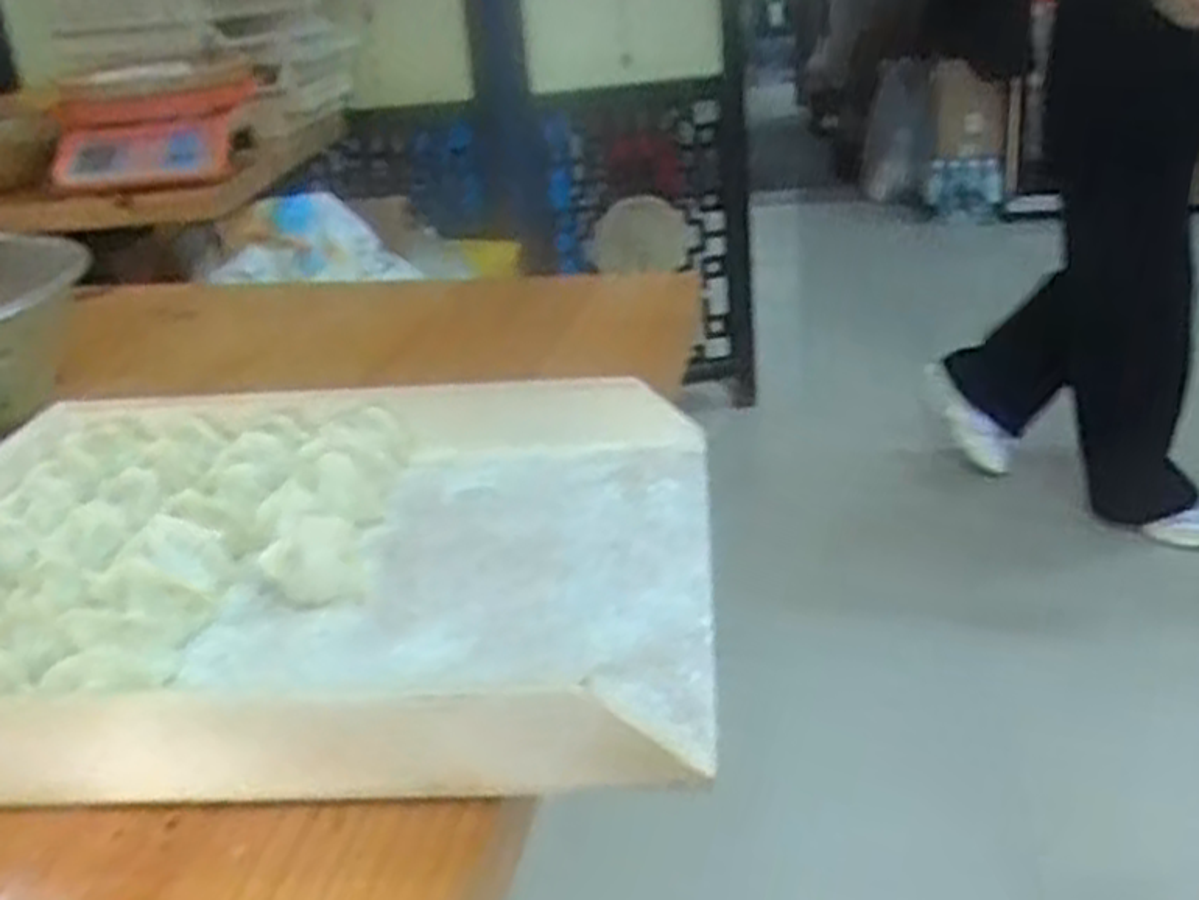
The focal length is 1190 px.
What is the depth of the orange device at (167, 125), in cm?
164.9
